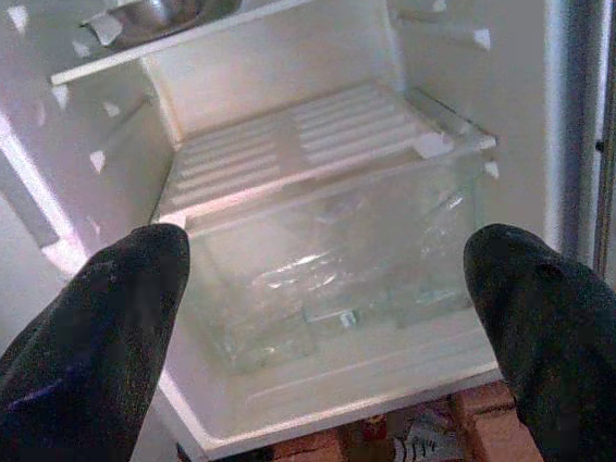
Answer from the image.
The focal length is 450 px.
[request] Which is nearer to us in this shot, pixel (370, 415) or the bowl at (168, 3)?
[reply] The bowl at (168, 3).
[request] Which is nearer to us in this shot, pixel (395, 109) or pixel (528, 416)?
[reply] Pixel (528, 416).
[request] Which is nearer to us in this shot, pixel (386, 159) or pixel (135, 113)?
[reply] Pixel (386, 159).
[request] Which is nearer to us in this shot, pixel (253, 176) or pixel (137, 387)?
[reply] Pixel (137, 387).
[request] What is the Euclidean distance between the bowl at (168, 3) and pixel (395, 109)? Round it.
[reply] 25cm.
